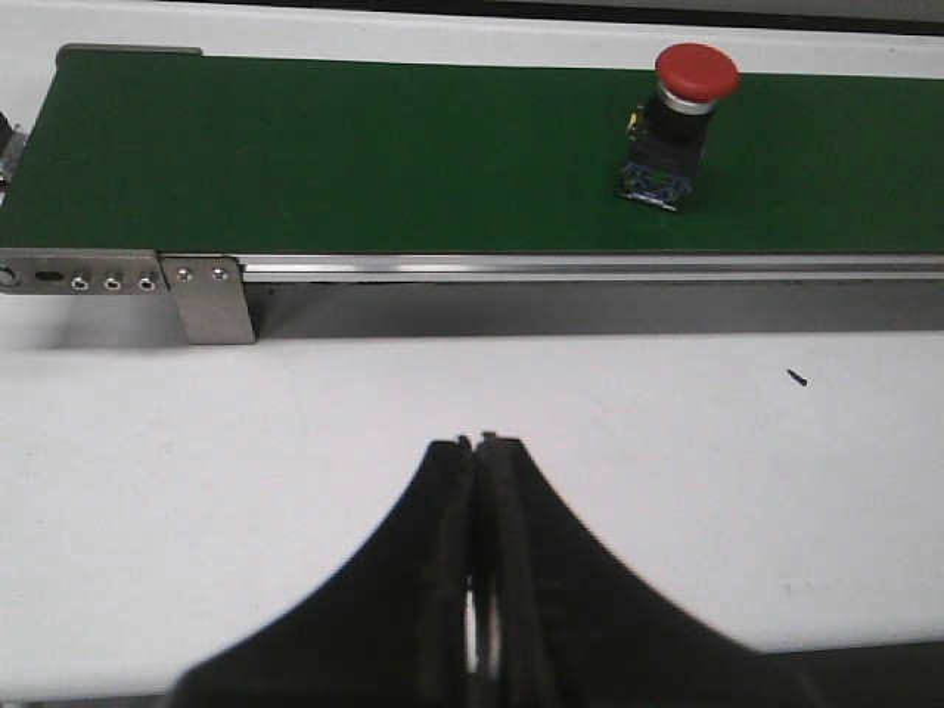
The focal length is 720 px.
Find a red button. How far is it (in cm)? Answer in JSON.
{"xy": [696, 73], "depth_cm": 34.3}
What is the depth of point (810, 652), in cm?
32.2
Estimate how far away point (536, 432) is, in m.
0.37
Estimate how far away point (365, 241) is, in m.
0.34
